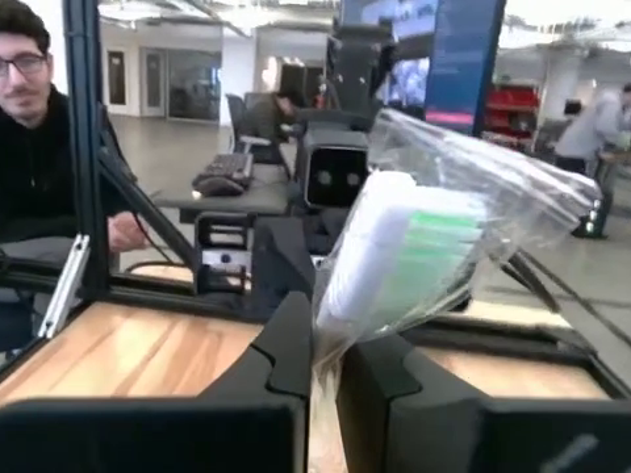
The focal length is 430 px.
Prompt: camera to pixel column 462, row 113 distance pls
In millimeters, please. Return JSON.
Response: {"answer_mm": 878}

Prompt: Range to pixel column 155, row 71, in millimeters? Return JSON.
Response: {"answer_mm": 4441}

Prompt: Judge whether pixel column 157, row 20 lies more than 9000 mm away from the camera. Return JSON.
Response: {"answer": false}

